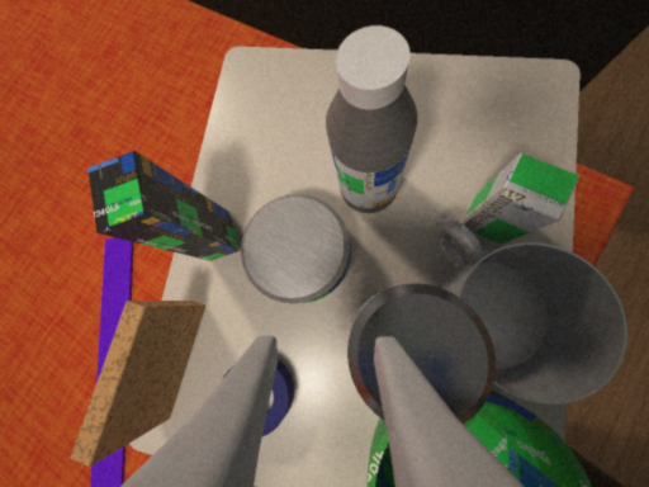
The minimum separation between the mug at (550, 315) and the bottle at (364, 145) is 0.039 meters.
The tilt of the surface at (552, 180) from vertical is 90 degrees.
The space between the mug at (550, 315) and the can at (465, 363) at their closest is 0.005 meters.
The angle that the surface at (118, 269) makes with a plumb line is 90 degrees.
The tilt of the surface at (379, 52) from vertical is 90 degrees.
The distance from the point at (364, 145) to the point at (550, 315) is 0.186 meters.
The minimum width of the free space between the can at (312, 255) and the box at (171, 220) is 0.014 meters.
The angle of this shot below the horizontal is 77 degrees.
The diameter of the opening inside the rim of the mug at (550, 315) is 0.083 meters.
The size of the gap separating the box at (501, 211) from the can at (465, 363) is 0.072 meters.
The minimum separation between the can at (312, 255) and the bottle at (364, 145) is 0.015 meters.
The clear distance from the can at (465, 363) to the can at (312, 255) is 0.025 meters.
